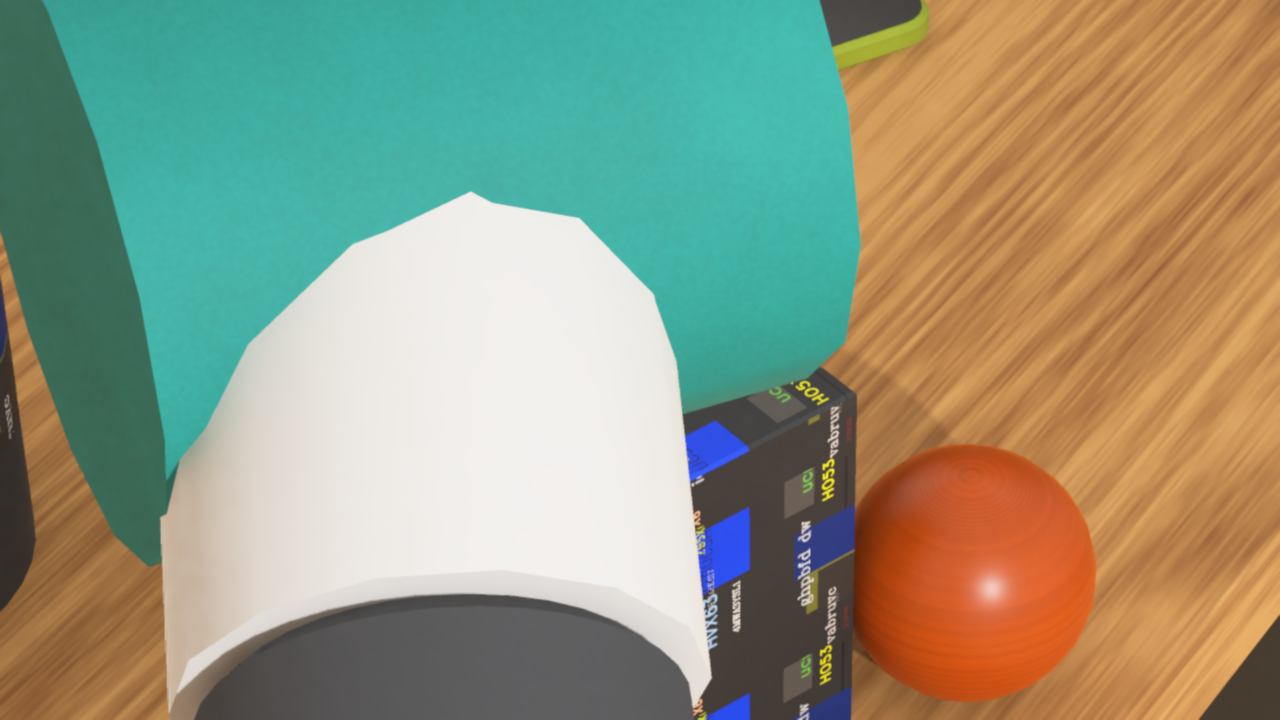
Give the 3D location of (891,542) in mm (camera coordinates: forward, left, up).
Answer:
(948, -54, -39)

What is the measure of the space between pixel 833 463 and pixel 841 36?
0.875ft

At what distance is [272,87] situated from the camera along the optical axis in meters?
0.467

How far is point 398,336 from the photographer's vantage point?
46.3cm

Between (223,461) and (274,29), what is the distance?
47 mm

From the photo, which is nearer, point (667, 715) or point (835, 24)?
point (667, 715)

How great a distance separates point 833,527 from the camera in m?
0.930

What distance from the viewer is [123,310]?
0.472m

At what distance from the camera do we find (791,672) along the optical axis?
94.8 centimetres

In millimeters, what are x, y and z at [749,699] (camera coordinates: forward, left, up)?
(943, -24, -73)

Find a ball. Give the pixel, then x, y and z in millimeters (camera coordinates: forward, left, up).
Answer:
(970,572), at (940, -71, -46)

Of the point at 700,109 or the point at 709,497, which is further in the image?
the point at 709,497

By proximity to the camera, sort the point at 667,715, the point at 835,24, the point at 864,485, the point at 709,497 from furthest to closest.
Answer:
the point at 835,24, the point at 864,485, the point at 709,497, the point at 667,715

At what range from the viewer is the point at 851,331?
42.51 inches

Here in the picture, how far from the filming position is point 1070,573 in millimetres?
950

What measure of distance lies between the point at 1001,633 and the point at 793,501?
0.198ft

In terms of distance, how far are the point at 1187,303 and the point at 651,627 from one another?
2.091 feet

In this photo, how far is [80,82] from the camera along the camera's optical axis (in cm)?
46.4
